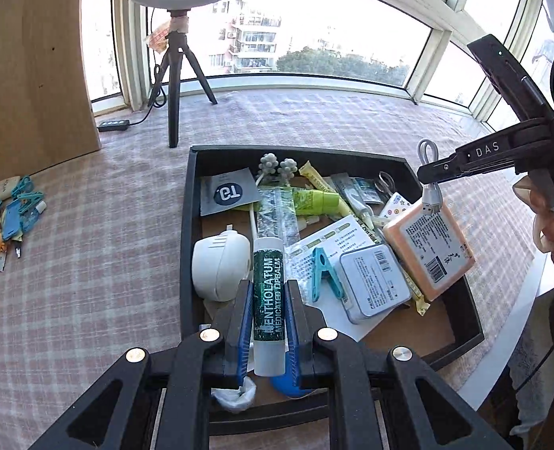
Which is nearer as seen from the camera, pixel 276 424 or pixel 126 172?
pixel 276 424

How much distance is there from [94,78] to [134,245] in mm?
406

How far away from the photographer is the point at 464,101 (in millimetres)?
927

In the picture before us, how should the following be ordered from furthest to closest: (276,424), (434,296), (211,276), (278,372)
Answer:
(434,296) > (211,276) > (276,424) > (278,372)

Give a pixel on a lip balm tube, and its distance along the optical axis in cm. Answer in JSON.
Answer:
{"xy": [269, 304], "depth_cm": 11.0}

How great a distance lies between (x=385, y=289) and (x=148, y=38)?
0.457 meters

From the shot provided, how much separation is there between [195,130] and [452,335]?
52.7cm

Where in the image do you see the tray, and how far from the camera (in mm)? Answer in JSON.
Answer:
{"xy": [190, 231], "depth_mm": 231}

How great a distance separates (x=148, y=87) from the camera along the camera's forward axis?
414 mm

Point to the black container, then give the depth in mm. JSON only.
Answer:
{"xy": [449, 304], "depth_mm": 277}

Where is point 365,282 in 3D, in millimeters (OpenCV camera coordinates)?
(84, 54, 216)

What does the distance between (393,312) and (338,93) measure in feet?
1.864

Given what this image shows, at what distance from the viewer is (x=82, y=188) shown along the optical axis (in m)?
0.284

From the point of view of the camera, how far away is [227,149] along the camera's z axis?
0.305 meters

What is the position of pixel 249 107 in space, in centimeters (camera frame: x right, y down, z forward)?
(-5.5, -24.1, 45.9)

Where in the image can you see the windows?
(336, 32)

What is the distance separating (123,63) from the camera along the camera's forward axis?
1.053 feet

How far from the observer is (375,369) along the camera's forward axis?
0.064 meters

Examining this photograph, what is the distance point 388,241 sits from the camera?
272 mm

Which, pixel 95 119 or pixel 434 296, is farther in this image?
pixel 95 119

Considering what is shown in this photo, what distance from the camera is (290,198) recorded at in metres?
0.293
